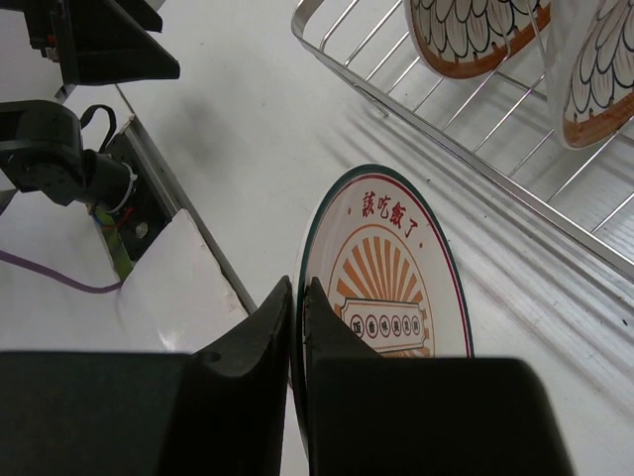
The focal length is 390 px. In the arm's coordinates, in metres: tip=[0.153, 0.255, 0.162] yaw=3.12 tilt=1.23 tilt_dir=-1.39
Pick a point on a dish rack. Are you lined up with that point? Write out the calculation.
Dish rack: at (489, 119)
Spot straight below the gripper: (413, 321)
Gap right in the image: about 0.067 m
Gap up in the image: about 0.145 m
Image right, in the arm's axes = (cos(yaw), sin(yaw)) = (cos(3.12), sin(3.12)) = (-1.000, 0.022)
Image up, in the arm's axes = (-sin(yaw), cos(yaw)) = (-0.022, -1.000)
Move = gap right * image right + gap up * image up = 0.067 * (-1.000, 0.022) + 0.145 * (-0.022, -1.000) = (-0.070, -0.144) m
Target = tip + move = (0.153, 0.255) + (-0.070, -0.144) = (0.083, 0.111) m
Length of the move = sqrt((-0.070)^2 + (-0.144)^2) = 0.160 m
Lined up (within 0.02 m)? 0.160 >= 0.02, so no
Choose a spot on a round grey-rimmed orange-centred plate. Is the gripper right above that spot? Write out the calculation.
Round grey-rimmed orange-centred plate: at (374, 247)
Spot straight below the gripper: (413, 321)
Gap right in the image: about 0.013 m (measured parallel to the ground, though from here the point appears left of the landing spot)
Gap up in the image: about 0.025 m
Image right, in the arm's axes = (cos(yaw), sin(yaw)) = (cos(3.12), sin(3.12)) = (-1.000, 0.022)
Image up, in the arm's axes = (-sin(yaw), cos(yaw)) = (-0.022, -1.000)
Move = gap right * image right + gap up * image up = 0.013 * (-1.000, 0.022) + 0.025 * (-0.022, -1.000) = (-0.014, -0.025) m
Target = tip + move = (0.153, 0.255) + (-0.014, -0.025) = (0.139, 0.230) m
Length of the move = sqrt((-0.014)^2 + (-0.025)^2) = 0.029 m
Lined up (within 0.02 m)? 0.029 >= 0.02, so no
